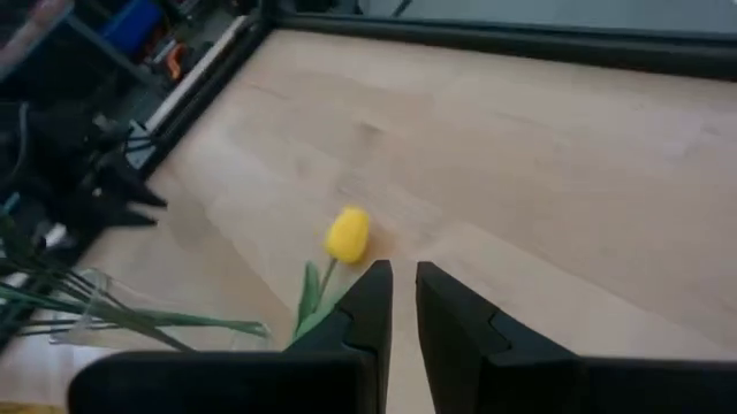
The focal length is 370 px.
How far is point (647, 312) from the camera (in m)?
0.200
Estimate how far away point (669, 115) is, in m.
0.243
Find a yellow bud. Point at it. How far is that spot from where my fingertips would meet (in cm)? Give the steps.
Where the fingertips would meet: at (407, 272), depth ≈ 10.9 cm
Yellow bud: at (347, 239), depth ≈ 29.4 cm
Forward = object depth − fingertip depth = 29.4 − 10.9 = 18.5 cm
Right of the fingertips ≈ -2.9 cm
Down from the fingertips ≈ 0.6 cm
Straight-line distance = √(forward² + right² + down²) = √(18.5² + (-2.9)² + 0.6²) = 18.7 cm
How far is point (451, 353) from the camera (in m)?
0.073
